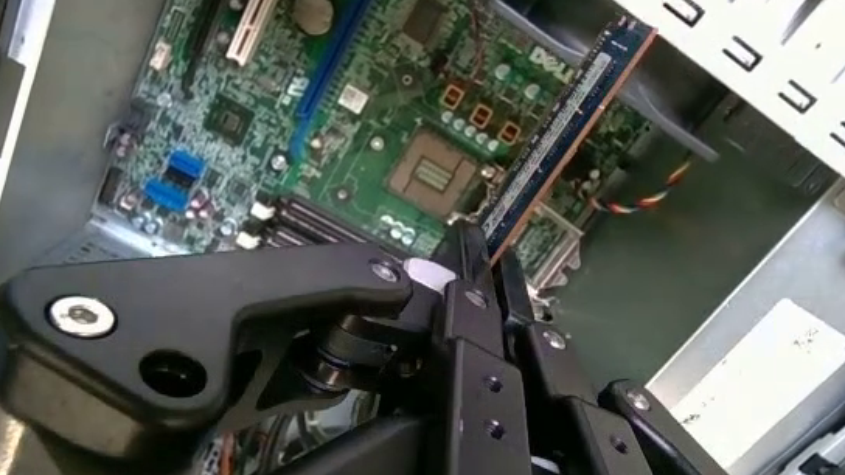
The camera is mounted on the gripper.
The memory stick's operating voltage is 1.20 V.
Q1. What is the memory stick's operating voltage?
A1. The memory stick's operating voltage is 1.20 V.

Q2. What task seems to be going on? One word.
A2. Assembly

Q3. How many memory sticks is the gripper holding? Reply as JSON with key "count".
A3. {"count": 1}

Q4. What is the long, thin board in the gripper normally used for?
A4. It is normally used to give a computer temporary working memory.

